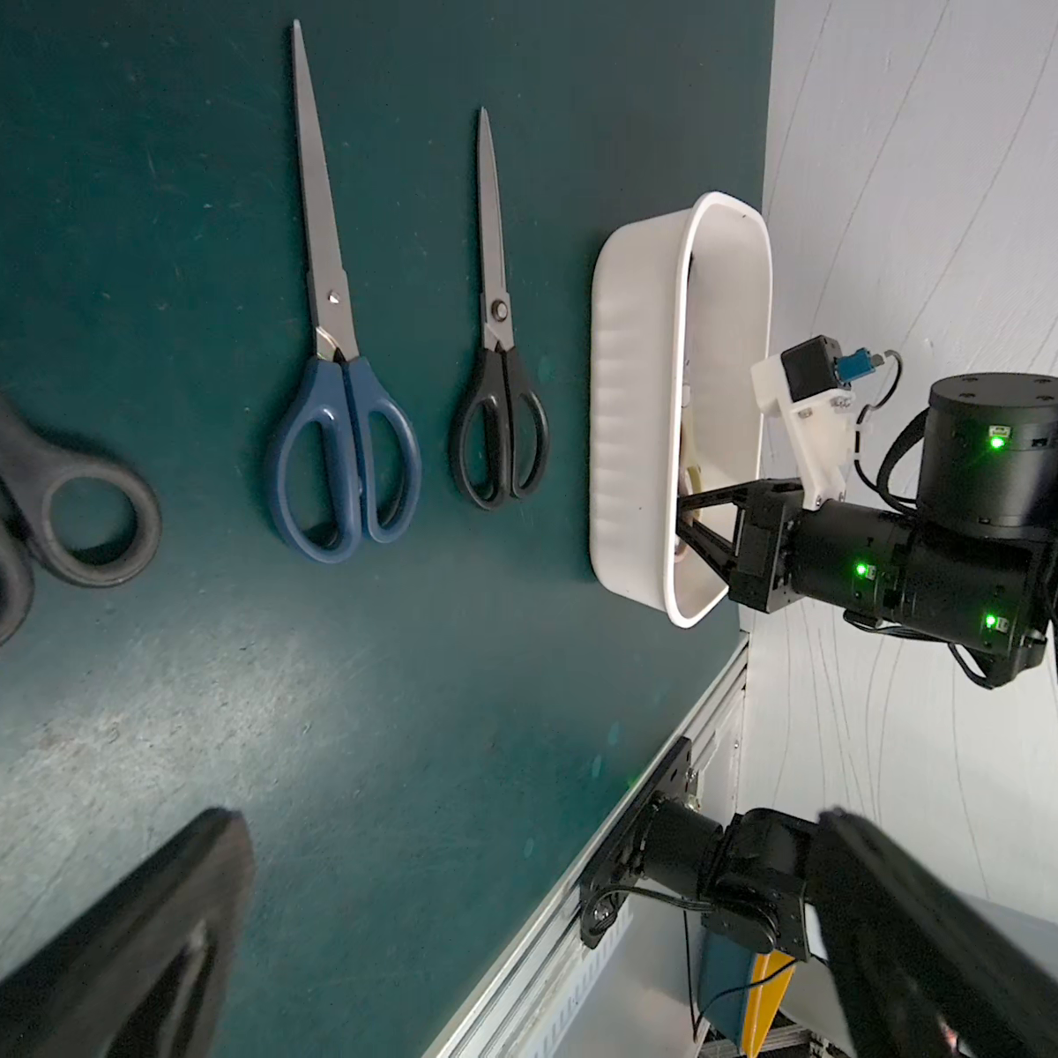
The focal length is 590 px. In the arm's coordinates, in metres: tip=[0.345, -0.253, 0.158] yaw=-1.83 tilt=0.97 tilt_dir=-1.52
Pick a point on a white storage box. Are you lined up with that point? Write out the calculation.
White storage box: at (685, 266)
Where the gripper would land, going straight down: (137, 628)
Error right in the picture ≈ 0.245 m
Error up in the picture ≈ 0.121 m
Picture right, in the arm's axes = (cos(yaw), sin(yaw)) = (cos(-1.83), sin(-1.83)) = (-0.256, -0.967)
Picture up, in the arm's axes = (-sin(yaw), cos(yaw)) = (0.967, -0.256)
Move = error right · picture right + error up · picture up = 0.245 · (-0.256, -0.967) + 0.121 · (0.967, -0.256) = (0.054, -0.268) m
Goal = tip + move = (0.345, -0.253) + (0.054, -0.268) = (0.399, -0.521) m
Distance to move = √(0.054² + (-0.268)²) = 0.273 m
Lined up (within 0.02 m)? 0.273 ≥ 0.02, so no
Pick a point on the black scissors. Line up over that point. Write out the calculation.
Black scissors: at (502, 387)
Where the gripper would land, going straight down: (137, 628)
Error right in the picture ≈ 0.163 m
Error up in the picture ≈ 0.064 m
Picture right, in the arm's axes = (cos(yaw), sin(yaw)) = (cos(-1.83), sin(-1.83)) = (-0.256, -0.967)
Picture up, in the arm's axes = (-sin(yaw), cos(yaw)) = (0.967, -0.256)
Move = error right · picture right + error up · picture up = 0.163 · (-0.256, -0.967) + 0.064 · (0.967, -0.256) = (0.020, -0.174) m
Goal = tip + move = (0.345, -0.253) + (0.020, -0.174) = (0.365, -0.427) m
Distance to move = √(0.020² + (-0.174)²) = 0.175 m
Lined up before the move (within 0.02 m)? 0.175 ≥ 0.02, so no
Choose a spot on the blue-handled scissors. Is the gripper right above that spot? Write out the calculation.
Blue-handled scissors: at (339, 398)
Where the gripper would land, going straight down: (137, 628)
Error right in the picture ≈ 0.069 m
Error up in the picture ≈ 0.062 m
Picture right, in the arm's axes = (cos(yaw), sin(yaw)) = (cos(-1.83), sin(-1.83)) = (-0.256, -0.967)
Picture up, in the arm's axes = (-sin(yaw), cos(yaw)) = (0.967, -0.256)
Move = error right · picture right + error up · picture up = 0.069 · (-0.256, -0.967) + 0.062 · (0.967, -0.256) = (0.042, -0.083) m
Goal = tip + move = (0.345, -0.253) + (0.042, -0.083) = (0.387, -0.336) m
Distance to move = √(0.042² + (-0.083)²) = 0.093 m
Lined up (within 0.02 m)? 0.093 ≥ 0.02, so no
